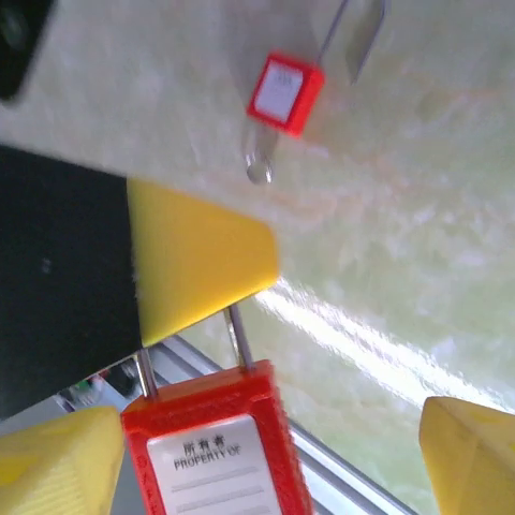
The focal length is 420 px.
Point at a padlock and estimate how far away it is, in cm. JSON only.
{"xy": [210, 442], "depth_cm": 9.9}
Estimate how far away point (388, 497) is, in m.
0.289
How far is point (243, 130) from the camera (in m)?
0.319
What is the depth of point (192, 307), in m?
0.090
